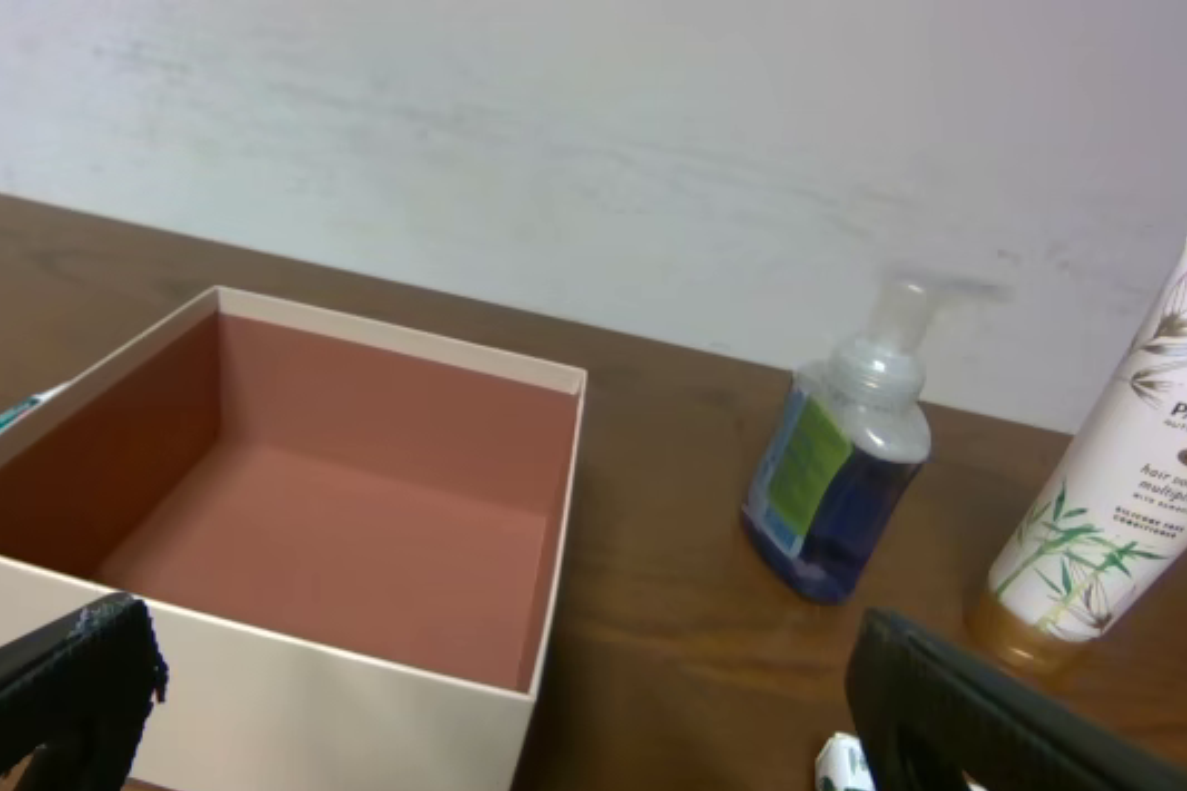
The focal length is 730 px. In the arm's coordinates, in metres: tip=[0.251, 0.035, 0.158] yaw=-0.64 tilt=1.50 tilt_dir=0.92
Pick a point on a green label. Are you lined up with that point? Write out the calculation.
Green label: at (818, 446)
Going straight down, the gripper lands: below the image
Offset right in the image ≈ 0.166 m
Offset up in the image ≈ 0.224 m
Image right, in the arm's axes = (cos(yaw), sin(yaw)) = (cos(-0.64), sin(-0.64)) = (0.802, -0.597)
Image up, in the arm's axes = (-sin(yaw), cos(yaw)) = (0.597, 0.802)
Move = offset right × image right + offset up × image up = 0.166 × (0.802, -0.597) + 0.224 × (0.597, 0.802) = (0.267, 0.081) m
Target = tip + move = (0.251, 0.035) + (0.267, 0.081) = (0.518, 0.116) m
Distance to move = √(0.267² + 0.081²) = 0.279 m
Lined up (within 0.02 m)? 0.279 ≥ 0.02, so no
